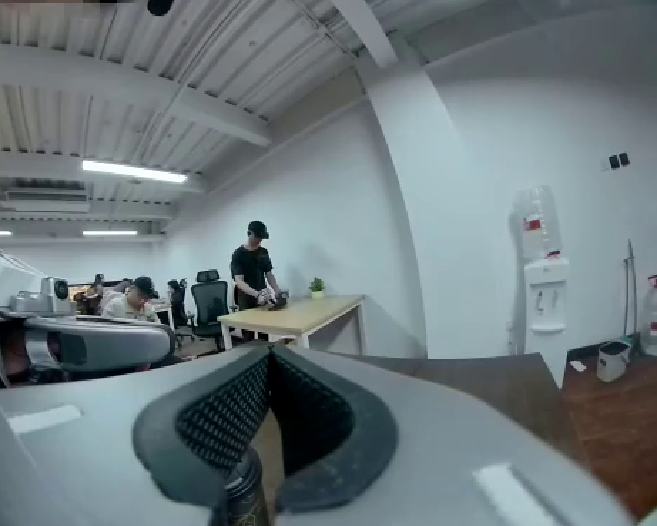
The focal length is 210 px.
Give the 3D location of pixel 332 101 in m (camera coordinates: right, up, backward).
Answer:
(0.111, 1.571, -1.798)

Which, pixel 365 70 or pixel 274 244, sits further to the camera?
pixel 274 244

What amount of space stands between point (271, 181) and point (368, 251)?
140.2 cm

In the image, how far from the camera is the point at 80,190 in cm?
158.0

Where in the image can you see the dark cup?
[238,515]

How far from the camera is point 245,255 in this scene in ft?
6.501

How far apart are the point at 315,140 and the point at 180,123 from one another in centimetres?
152.7

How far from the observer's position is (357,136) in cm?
183.7

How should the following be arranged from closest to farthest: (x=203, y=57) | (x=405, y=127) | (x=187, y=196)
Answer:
(x=203, y=57), (x=405, y=127), (x=187, y=196)

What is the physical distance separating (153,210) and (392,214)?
4266mm

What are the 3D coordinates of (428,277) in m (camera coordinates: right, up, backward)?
(0.733, -0.110, -1.570)

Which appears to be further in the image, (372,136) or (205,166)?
(205,166)

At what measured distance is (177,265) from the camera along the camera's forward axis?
3.763 m

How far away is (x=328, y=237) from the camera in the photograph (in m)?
2.128

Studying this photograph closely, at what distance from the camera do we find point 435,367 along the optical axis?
62.3 cm

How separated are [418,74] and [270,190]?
1900 millimetres

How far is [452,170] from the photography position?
1381mm

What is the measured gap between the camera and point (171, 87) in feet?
3.605
